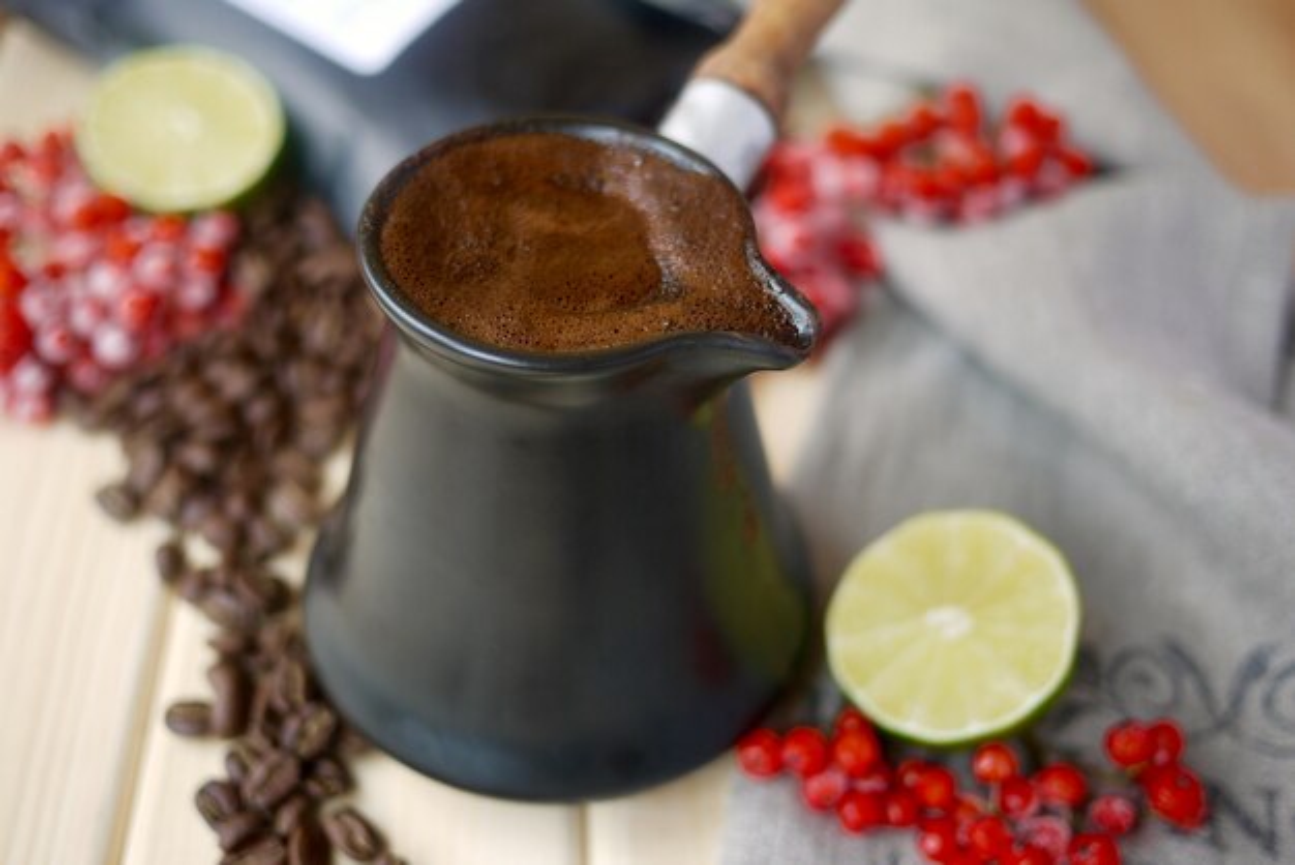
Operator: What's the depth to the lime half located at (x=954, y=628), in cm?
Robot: About 40.9 cm from the camera.
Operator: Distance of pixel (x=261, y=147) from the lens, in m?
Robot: About 0.495 m from the camera.
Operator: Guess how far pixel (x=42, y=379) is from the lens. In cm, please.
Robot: Pixel (x=42, y=379) sits about 46.5 cm away.
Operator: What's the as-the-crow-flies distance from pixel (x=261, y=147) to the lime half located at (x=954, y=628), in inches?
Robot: The distance is about 7.7 in.
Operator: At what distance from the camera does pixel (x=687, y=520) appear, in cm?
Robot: Estimated at 37.2 cm.
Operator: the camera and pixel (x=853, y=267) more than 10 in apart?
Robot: yes
